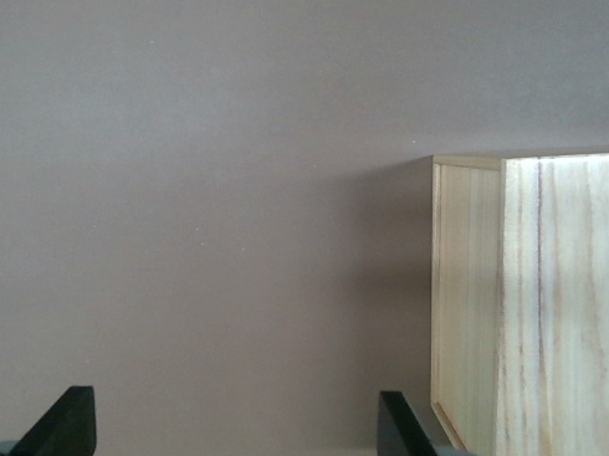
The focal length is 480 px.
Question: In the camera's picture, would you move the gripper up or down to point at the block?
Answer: up

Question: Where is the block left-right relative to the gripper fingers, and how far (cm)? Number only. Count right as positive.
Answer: +25.3

